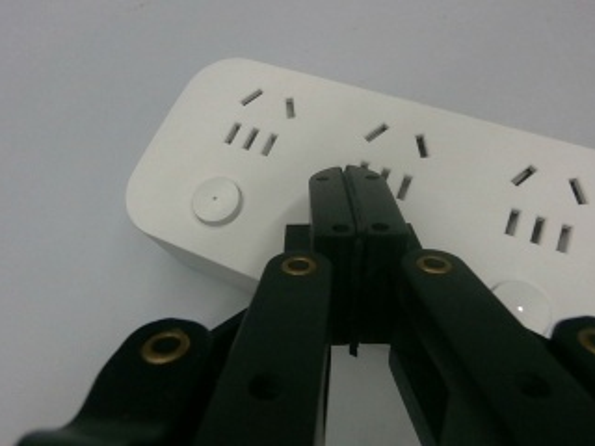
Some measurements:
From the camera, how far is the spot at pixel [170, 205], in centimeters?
The spot at pixel [170, 205] sits about 12.1 centimeters away.
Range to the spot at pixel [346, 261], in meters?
Somewhere near 0.083 meters.
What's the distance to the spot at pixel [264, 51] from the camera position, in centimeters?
I'd say 17.8 centimeters.
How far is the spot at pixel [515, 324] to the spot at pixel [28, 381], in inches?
Estimated: 6.0 inches.
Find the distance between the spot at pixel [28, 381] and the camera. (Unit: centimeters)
That's 14.0 centimeters.
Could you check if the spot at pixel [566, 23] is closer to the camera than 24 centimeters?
yes
